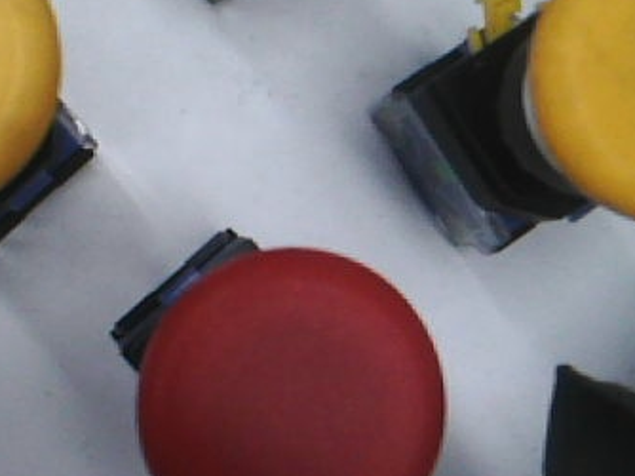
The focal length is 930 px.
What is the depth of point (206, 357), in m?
0.112
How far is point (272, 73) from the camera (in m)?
0.190
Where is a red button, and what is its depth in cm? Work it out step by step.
Position in the image: (291, 408)
Edges: (139, 406), (443, 406)
Apparent size = 443 - 139 = 304 px
Actual size: about 3.8 cm
Depth = focal length * actual size / apparent size = 930 * 3.8 / 304 = 11.6 cm
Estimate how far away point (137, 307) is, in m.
0.183
